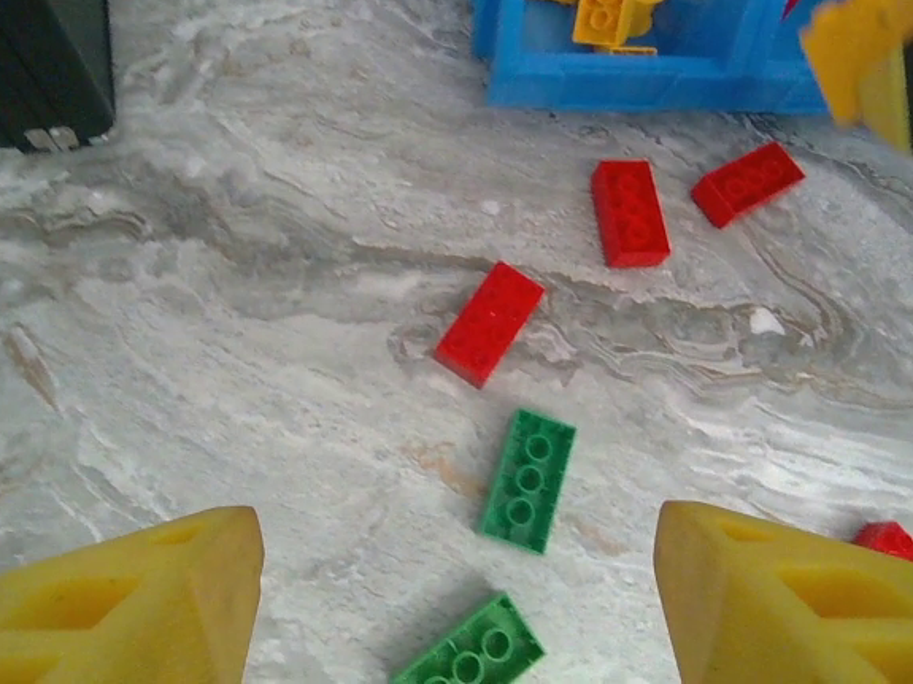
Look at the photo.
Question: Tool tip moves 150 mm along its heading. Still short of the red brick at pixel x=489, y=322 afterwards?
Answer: yes

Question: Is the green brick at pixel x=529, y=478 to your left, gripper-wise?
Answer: no

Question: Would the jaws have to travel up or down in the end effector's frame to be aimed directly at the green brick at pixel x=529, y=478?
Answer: It's down in the gripper's frame.

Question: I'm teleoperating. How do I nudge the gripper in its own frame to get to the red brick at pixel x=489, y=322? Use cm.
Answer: It's 1.8 cm to the right, 8.0 cm down and 22.6 cm forward in the gripper's frame.

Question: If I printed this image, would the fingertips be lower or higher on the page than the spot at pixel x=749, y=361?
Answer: In the image, the fingertips appear lower than the spot at pixel x=749, y=361.

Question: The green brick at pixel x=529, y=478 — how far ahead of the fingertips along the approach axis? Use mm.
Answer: Something like 171 mm.

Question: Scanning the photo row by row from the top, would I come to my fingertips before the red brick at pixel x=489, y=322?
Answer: No.

